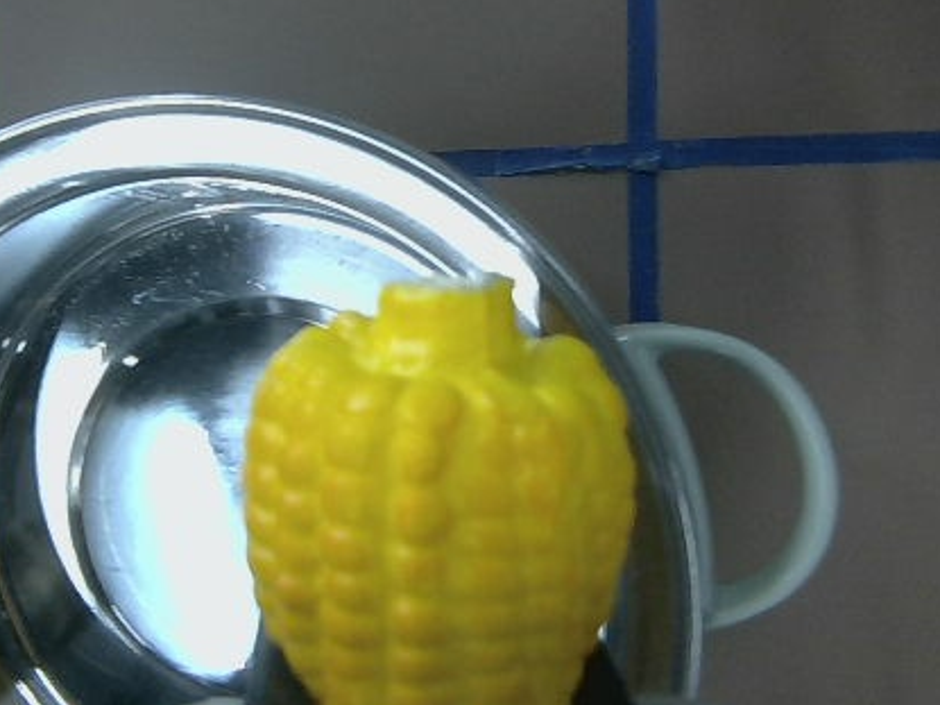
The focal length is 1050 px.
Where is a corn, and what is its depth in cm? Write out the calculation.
Pixel: (440, 470)
Endpoints: (250, 546), (626, 546)
Apparent size = 626 - 250 = 376 px
Actual size ≈ 4.6 cm
Distance = focal length * actual size / apparent size = 1050 * 4.6 / 376 = 12.8 cm
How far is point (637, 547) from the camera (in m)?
0.235
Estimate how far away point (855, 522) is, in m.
0.358
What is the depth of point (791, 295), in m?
0.359
